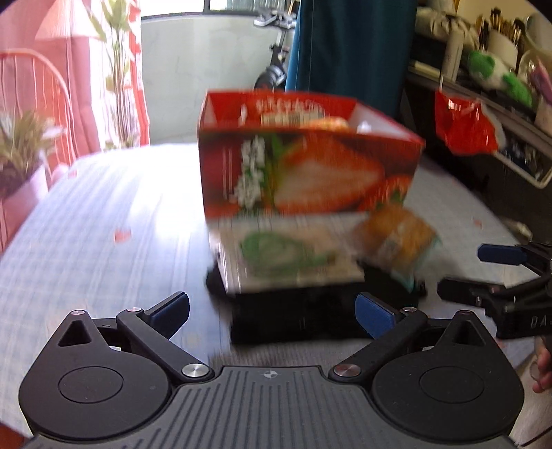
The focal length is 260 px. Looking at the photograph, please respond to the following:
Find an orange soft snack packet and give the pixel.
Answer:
(397,238)

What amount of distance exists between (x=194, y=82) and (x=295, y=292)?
2.012m

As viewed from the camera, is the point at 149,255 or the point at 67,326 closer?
the point at 67,326

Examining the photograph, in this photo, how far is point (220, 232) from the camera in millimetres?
317

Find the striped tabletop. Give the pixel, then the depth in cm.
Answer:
(104, 221), 31.4 cm

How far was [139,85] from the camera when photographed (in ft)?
2.543

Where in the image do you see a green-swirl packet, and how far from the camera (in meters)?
(286, 254), 0.265 meters

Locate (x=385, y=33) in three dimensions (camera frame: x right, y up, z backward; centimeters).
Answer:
(25.4, 44.5, -40.5)

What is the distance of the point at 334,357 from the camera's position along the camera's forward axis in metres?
0.206

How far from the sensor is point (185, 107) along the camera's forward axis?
1.800 metres

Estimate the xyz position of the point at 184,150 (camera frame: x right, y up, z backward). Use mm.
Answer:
(-186, 174, -506)

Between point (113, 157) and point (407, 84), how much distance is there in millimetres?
827

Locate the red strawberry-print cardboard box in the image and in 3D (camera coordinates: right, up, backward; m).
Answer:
(307, 166), at (0.043, 0.080, -0.303)

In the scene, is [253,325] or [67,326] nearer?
[67,326]

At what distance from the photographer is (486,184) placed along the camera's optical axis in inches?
28.42

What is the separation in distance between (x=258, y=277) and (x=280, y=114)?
352mm

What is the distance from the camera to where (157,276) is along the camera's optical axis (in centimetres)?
25.8

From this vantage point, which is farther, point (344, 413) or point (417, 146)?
point (417, 146)

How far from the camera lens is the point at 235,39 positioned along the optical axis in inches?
62.81

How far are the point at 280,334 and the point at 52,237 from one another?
345 millimetres

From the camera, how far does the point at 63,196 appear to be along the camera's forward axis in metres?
0.353
